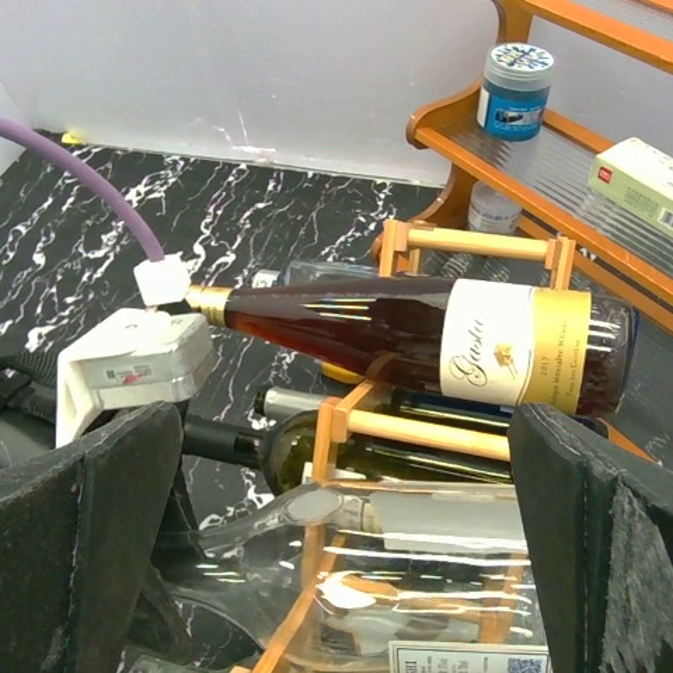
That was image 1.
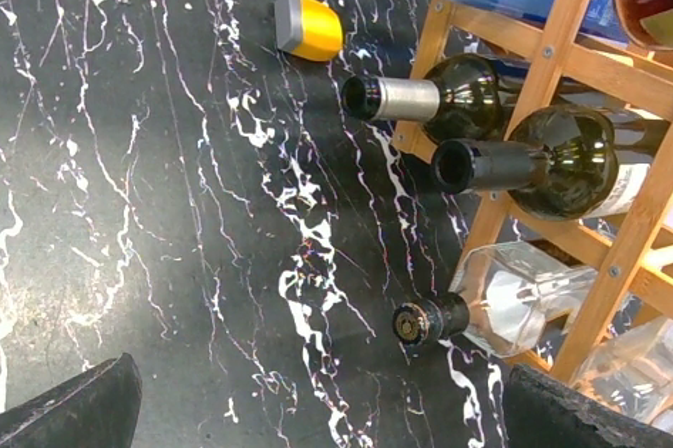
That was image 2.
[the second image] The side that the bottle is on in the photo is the right.
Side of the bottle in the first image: right.
